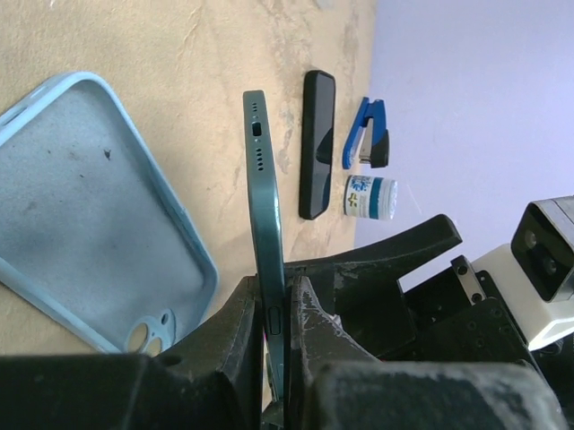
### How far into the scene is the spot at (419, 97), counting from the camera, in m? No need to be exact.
0.65

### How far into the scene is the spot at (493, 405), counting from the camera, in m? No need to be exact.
0.03

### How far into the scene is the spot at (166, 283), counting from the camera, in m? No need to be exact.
0.21

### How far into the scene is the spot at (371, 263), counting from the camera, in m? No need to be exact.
0.23

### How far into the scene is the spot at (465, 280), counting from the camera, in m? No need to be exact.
0.22

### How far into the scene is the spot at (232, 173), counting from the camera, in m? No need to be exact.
0.27

